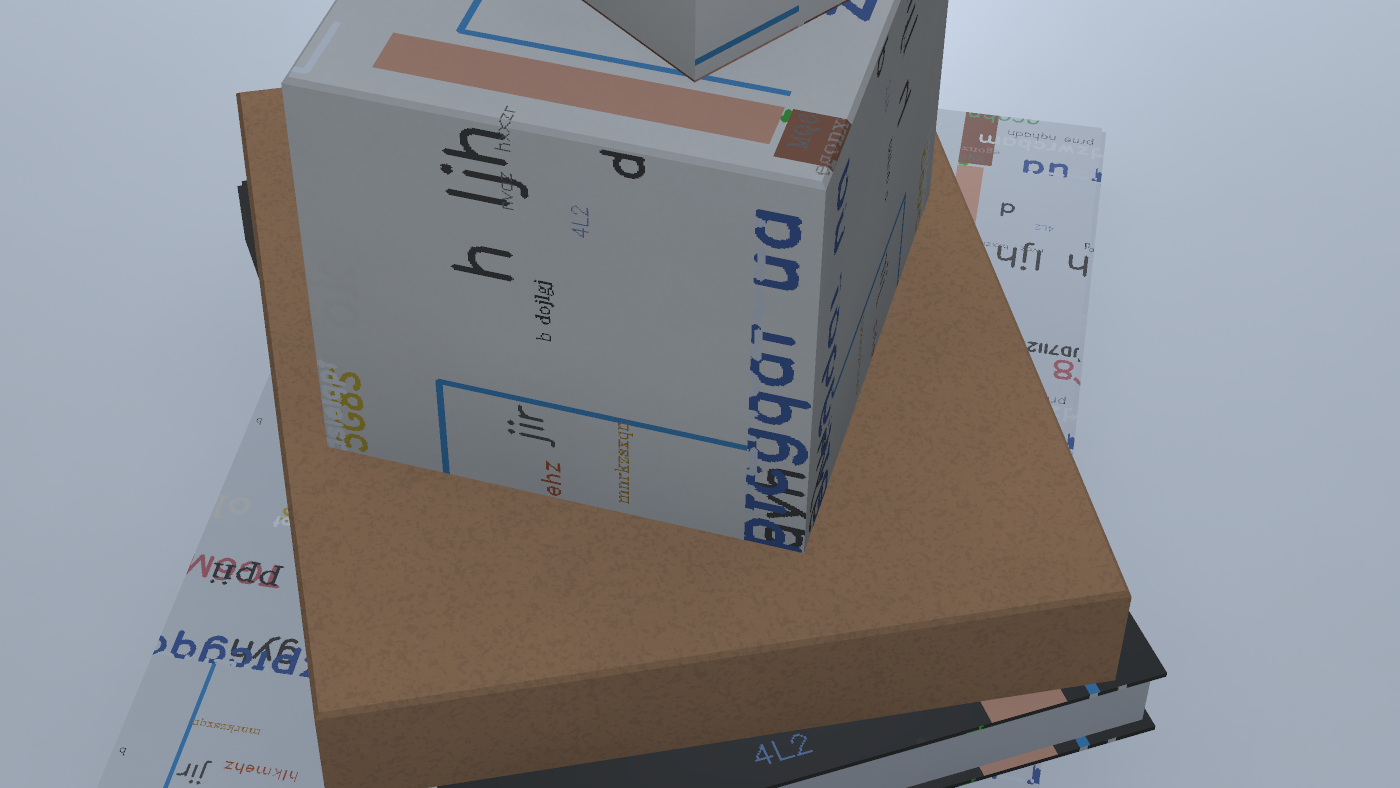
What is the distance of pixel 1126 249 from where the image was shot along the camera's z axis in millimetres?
550

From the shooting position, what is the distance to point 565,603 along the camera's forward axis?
1.346ft

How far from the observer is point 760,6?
378 millimetres

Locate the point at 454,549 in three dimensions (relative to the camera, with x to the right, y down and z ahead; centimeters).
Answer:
(-3.9, 2.5, 41.8)

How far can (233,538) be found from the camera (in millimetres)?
470

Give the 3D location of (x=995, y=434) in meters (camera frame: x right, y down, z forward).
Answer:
(0.050, 0.007, 0.438)

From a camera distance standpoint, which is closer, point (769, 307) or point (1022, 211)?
point (769, 307)

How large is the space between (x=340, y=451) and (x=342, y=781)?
5.8 cm

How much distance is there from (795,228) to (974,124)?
0.638 ft

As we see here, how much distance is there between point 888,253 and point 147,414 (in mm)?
160

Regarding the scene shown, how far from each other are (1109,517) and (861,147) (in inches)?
5.33

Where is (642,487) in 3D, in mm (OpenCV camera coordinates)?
(-9, 15, 417)

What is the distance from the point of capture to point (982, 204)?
0.54 m

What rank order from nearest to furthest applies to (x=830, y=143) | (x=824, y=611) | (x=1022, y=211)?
(x=830, y=143)
(x=824, y=611)
(x=1022, y=211)

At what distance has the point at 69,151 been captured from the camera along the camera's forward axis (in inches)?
22.38

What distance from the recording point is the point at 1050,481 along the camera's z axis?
43.0cm

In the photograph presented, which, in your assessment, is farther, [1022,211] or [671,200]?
[1022,211]

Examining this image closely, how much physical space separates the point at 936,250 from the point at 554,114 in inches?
4.60

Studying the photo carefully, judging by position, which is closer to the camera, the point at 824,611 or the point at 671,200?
the point at 671,200

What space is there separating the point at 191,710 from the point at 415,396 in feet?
0.23

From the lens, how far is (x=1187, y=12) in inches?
23.98

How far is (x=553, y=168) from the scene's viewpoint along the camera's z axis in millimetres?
375

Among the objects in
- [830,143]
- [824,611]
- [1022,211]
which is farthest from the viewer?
[1022,211]
